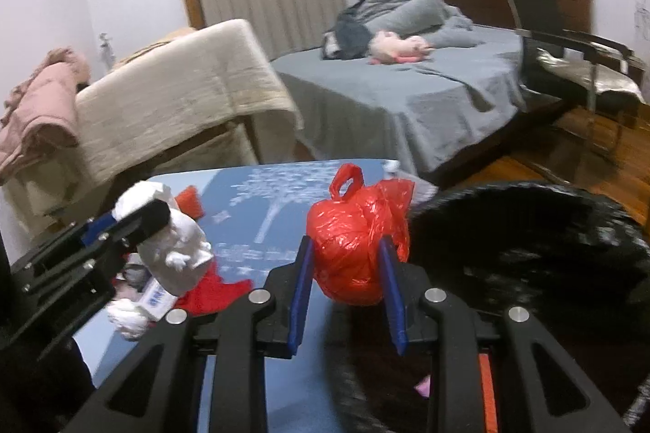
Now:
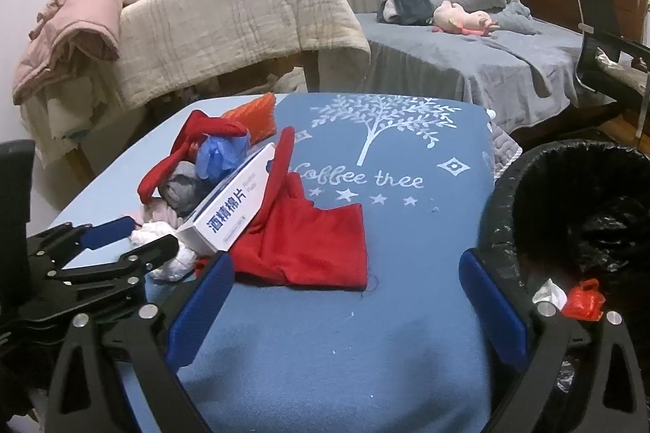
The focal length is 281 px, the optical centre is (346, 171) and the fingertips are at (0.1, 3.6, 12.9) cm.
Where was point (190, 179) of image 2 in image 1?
[140, 266]
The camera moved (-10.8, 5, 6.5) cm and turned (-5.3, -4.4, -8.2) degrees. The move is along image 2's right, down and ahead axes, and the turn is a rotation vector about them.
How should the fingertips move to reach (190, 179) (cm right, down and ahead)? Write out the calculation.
Same point in image 1: (140, 266)
Lens distortion: too large to triangulate
Depth by eye ≈ 23.5 cm
Right of the camera ≈ -14.7 cm
Down from the camera ≈ 0.7 cm
From the fingertips = (right, down, depth) - fingertips = (-14.7, 0.7, 23.5) - (0.1, 3.6, 12.9) = (-14.8, -2.9, 10.6) cm
Between the fingers? no
